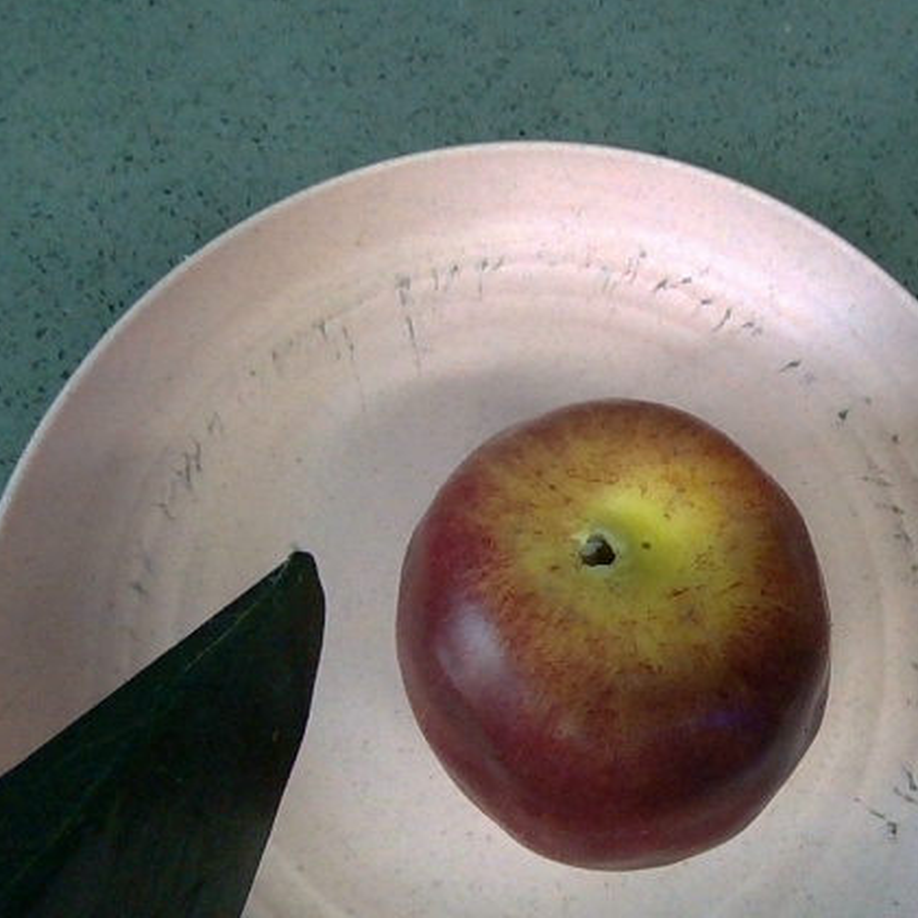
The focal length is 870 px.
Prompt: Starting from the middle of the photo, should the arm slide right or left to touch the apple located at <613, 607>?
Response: right

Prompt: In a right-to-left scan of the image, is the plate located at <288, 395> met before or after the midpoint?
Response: after

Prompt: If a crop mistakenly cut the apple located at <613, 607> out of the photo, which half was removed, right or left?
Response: right

